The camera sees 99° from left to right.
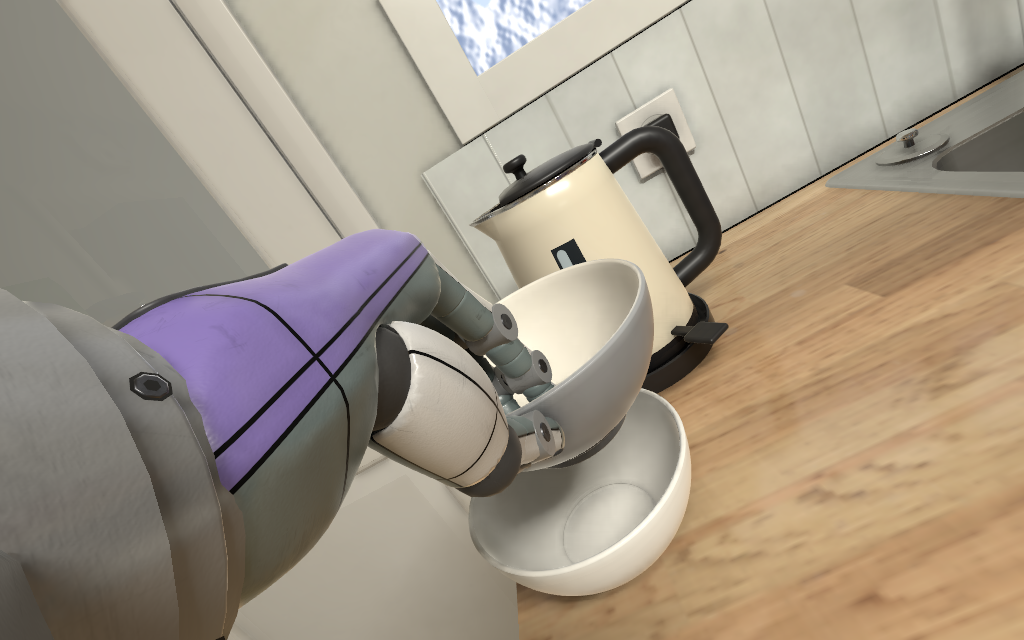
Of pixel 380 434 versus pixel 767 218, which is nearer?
pixel 380 434

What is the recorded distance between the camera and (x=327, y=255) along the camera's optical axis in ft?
0.330

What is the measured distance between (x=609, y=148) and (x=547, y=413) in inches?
12.47

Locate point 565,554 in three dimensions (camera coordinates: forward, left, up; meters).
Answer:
(0.293, -0.036, -0.157)

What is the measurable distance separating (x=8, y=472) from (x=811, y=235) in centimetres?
60.8

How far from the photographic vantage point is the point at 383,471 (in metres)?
0.778

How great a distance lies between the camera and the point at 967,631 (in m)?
0.174

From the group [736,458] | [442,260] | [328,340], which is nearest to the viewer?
[328,340]

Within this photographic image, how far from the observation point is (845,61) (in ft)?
1.879

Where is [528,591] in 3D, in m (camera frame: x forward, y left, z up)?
(0.297, -0.011, -0.184)

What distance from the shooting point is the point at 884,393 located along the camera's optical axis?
11.08 inches

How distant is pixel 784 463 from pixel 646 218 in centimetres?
42.4

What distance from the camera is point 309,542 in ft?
0.217

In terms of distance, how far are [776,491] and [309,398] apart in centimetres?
29.1

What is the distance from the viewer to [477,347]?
0.543 feet

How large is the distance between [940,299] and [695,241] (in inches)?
13.35

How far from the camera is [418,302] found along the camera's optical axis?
11.4 cm

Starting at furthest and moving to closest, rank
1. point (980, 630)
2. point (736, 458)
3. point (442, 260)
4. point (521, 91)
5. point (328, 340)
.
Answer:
point (442, 260) > point (521, 91) > point (736, 458) > point (980, 630) > point (328, 340)

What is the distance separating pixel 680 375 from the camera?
398 millimetres

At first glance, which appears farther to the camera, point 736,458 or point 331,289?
point 736,458

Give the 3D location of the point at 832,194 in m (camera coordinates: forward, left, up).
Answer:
(0.555, -0.406, 0.159)

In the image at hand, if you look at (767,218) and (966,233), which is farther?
(767,218)

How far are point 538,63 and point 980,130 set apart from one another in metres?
0.508
